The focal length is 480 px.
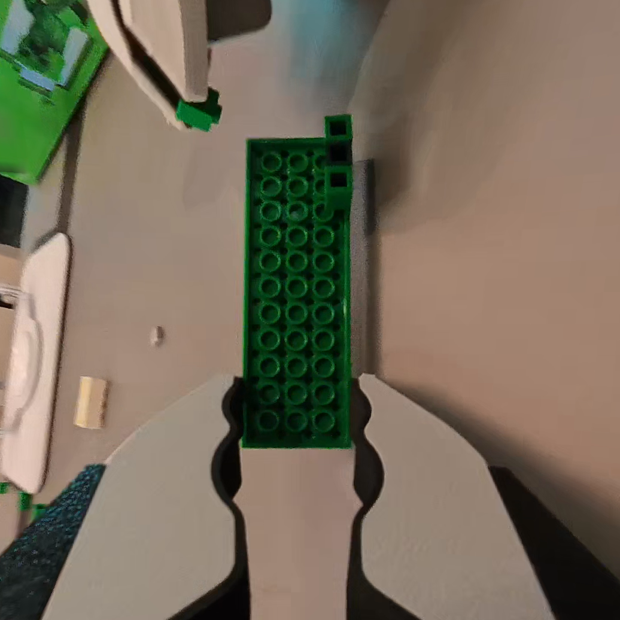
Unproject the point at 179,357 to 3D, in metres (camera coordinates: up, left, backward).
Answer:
(-0.027, 0.066, -0.240)

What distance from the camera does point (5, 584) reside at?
6.2 centimetres

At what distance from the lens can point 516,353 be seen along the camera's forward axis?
0.114 metres

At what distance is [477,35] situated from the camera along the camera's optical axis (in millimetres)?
149

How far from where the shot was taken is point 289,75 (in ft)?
0.710

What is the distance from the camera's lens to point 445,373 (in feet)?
0.415

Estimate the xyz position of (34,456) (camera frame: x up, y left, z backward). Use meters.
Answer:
(-0.129, 0.237, -0.387)

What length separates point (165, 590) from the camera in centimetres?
6.2

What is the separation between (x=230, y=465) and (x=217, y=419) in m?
0.012

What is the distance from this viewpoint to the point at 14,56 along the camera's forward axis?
0.418 metres

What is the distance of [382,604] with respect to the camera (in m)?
0.062

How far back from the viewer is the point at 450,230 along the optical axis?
13.8 cm

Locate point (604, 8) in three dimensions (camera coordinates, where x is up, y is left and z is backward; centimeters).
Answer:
(6.1, -6.3, -12.4)
